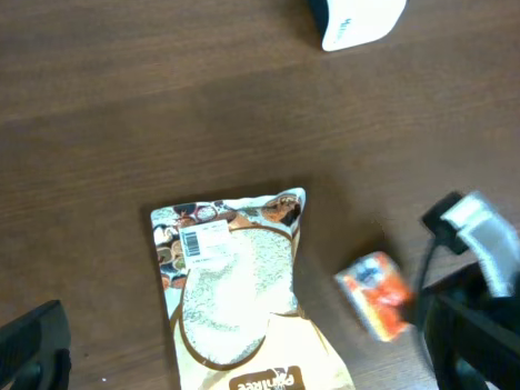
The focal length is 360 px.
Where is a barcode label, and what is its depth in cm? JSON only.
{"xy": [206, 239], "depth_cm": 35.7}
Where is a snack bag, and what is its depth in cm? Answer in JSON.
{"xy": [250, 345], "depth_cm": 34.1}
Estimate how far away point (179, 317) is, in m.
0.348
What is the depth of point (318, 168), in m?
0.396
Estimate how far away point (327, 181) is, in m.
0.395
